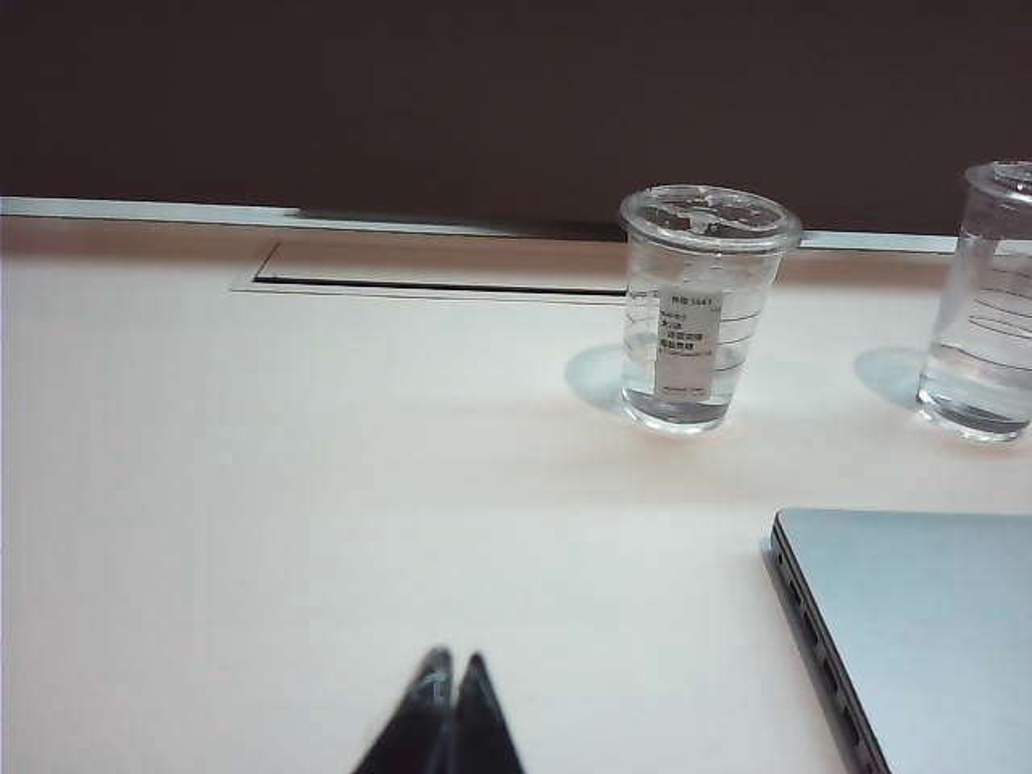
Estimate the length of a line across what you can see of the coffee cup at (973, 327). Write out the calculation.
True span ~ 16.1 cm
Endpoints: (973, 168), (973, 439)
Apparent span = 439 - 168 = 271 px
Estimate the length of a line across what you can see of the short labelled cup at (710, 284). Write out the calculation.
True span ~ 14.1 cm
Endpoints: (710, 186), (710, 428)
Apparent span = 428 - 186 = 242 px
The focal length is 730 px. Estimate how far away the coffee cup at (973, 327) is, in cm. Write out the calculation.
Distance from the camera = focal length * true span / apparent span = 730 * 16.1 / 271 = 43.4 cm
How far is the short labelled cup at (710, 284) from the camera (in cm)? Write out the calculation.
Distance from the camera = focal length * true span / apparent span = 730 * 14.1 / 242 = 42.5 cm
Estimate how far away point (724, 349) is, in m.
0.41
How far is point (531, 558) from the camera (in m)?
0.33
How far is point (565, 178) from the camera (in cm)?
66.8
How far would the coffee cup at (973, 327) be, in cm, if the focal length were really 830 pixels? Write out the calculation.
Distance from the camera = focal length * true span / apparent span = 830 * 16.1 / 271 = 49.3 cm
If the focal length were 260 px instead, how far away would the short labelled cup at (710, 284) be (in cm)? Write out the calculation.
Distance from the camera = focal length * true span / apparent span = 260 * 14.1 / 242 = 15.1 cm
